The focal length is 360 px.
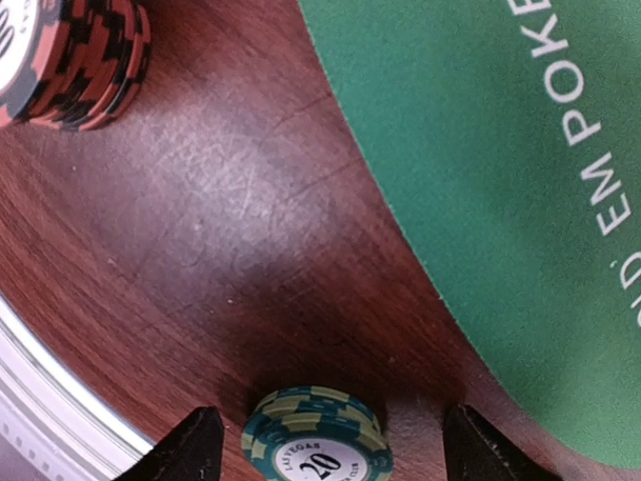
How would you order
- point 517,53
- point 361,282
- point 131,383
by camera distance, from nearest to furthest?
point 517,53 → point 361,282 → point 131,383

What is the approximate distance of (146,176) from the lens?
0.080 meters

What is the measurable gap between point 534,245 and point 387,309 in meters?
0.038

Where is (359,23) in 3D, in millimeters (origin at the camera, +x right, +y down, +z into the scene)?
(8, -44, 63)

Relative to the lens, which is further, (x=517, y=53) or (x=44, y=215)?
(x=44, y=215)

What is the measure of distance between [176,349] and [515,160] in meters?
0.101

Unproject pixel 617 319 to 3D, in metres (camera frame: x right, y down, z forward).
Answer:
(0.082, 0.022, 0.074)

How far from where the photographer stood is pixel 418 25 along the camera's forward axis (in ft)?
0.200

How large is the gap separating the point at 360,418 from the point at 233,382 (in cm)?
3.8

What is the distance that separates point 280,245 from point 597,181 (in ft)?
0.251

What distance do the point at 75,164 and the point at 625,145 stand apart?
0.142 metres

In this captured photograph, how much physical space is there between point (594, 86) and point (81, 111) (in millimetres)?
115

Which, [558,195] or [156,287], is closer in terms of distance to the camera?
[558,195]

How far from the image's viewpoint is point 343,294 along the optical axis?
8.3 cm

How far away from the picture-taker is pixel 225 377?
96 mm

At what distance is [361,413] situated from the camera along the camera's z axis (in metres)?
0.088

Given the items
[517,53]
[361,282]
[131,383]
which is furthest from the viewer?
[131,383]

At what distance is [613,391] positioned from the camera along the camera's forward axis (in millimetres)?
81

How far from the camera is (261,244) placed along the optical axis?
0.082 m

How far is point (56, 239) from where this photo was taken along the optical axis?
9.0 cm

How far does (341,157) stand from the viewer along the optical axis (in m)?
0.074

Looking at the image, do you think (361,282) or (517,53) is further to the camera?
(361,282)

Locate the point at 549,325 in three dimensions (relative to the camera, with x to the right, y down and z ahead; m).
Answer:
(0.059, 0.022, 0.077)
